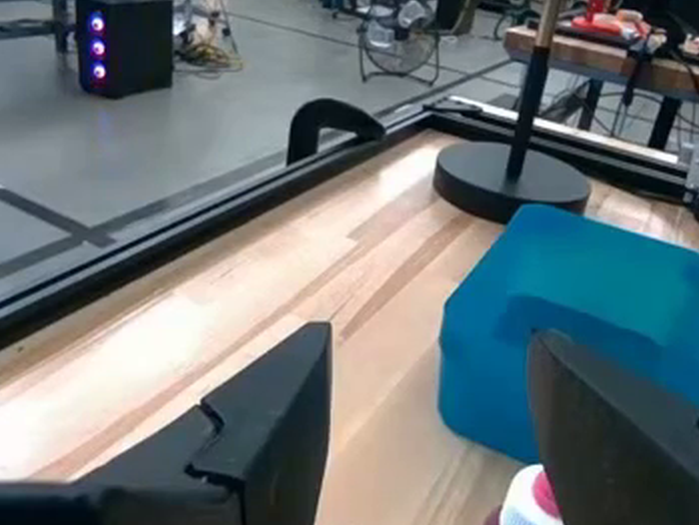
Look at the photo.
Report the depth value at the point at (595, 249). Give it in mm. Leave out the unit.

397

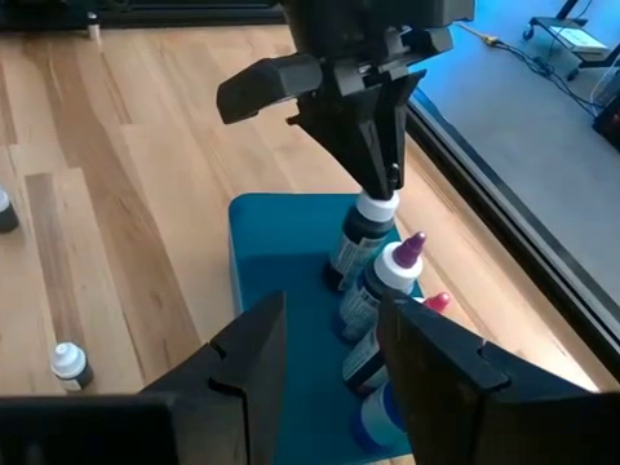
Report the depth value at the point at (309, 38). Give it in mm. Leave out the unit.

238

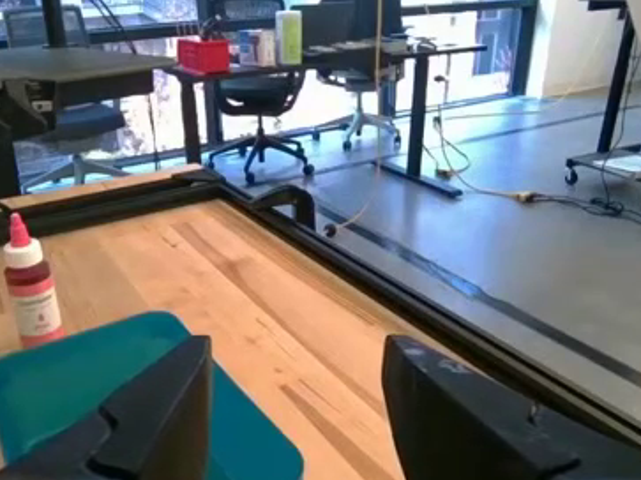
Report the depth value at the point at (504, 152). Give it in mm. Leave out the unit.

3940

